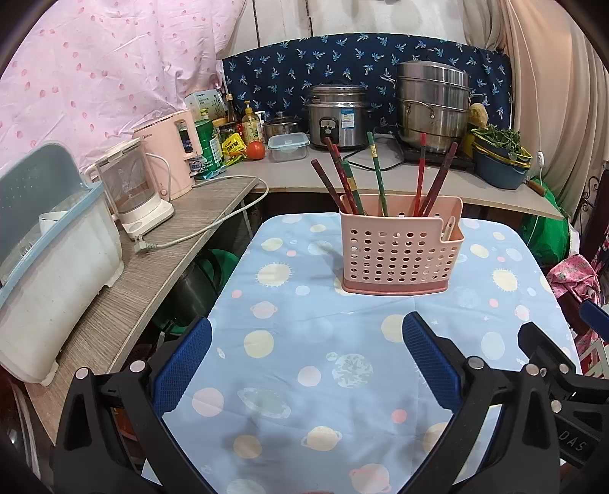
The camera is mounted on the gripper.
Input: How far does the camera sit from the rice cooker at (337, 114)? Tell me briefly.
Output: Roughly 29.1 inches from the viewpoint.
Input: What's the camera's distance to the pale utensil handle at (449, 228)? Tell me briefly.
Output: I'd say 12.7 inches.
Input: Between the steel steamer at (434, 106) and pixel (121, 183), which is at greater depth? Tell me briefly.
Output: The steel steamer at (434, 106), it's more distant.
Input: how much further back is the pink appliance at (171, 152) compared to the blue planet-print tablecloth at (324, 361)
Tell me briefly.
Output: I'd say 10.4 inches.
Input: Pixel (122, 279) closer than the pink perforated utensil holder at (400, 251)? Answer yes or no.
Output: no
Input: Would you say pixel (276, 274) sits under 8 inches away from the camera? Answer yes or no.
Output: no
